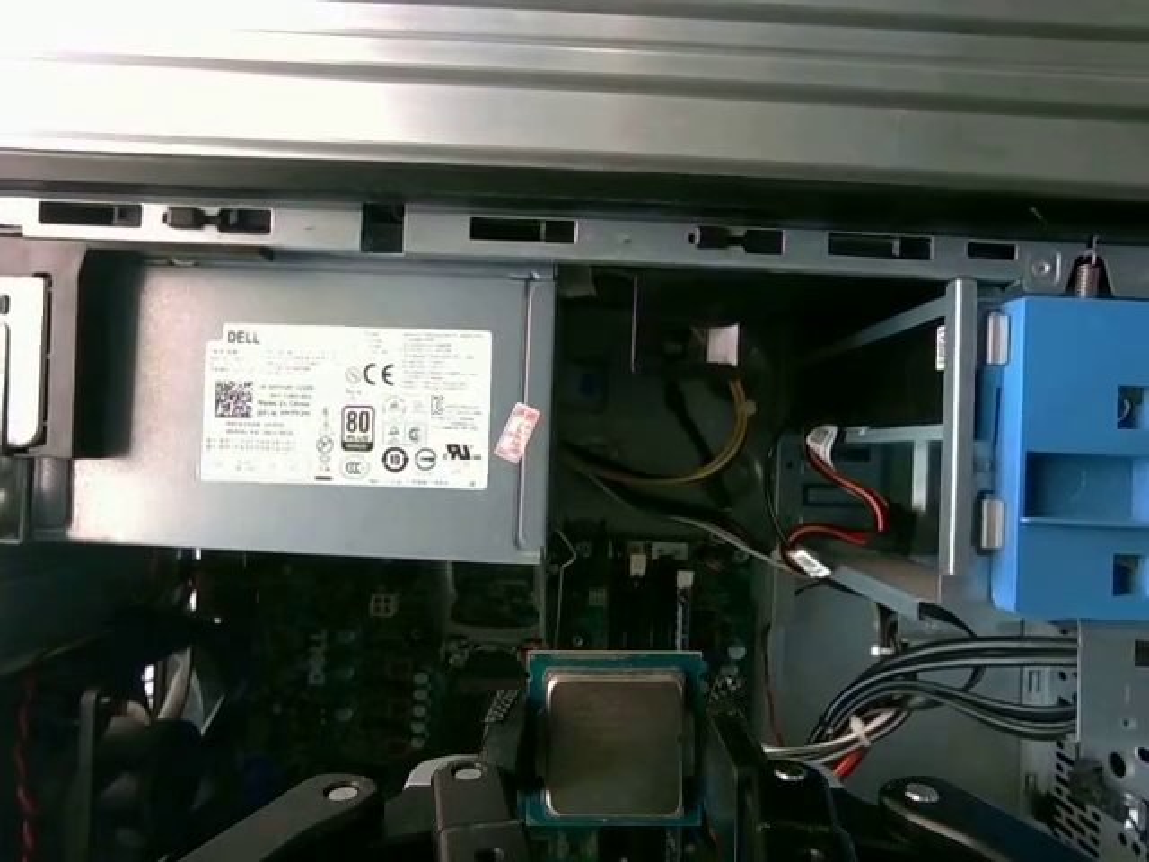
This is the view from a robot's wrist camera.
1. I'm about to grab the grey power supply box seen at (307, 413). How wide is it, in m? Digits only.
0.078
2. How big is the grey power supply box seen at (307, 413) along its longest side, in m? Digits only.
0.120
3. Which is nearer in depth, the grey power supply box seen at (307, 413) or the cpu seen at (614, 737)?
cpu
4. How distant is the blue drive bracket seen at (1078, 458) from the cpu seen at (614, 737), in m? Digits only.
0.139
